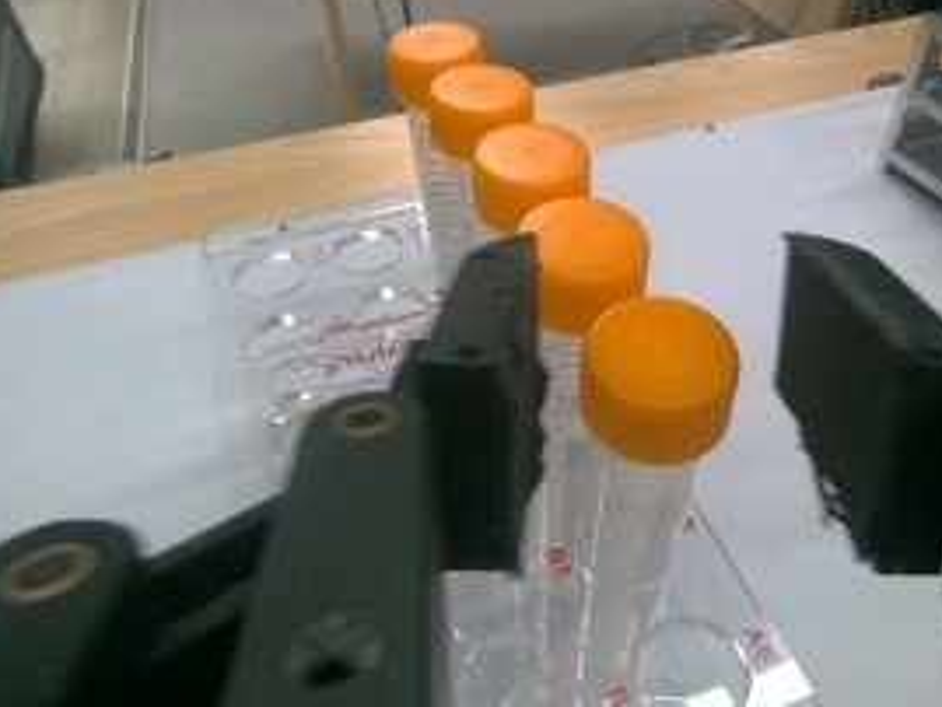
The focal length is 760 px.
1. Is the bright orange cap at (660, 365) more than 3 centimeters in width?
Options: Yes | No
No
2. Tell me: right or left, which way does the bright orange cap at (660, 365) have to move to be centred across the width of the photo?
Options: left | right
left
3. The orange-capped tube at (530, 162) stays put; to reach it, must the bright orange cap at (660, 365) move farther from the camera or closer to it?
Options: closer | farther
farther
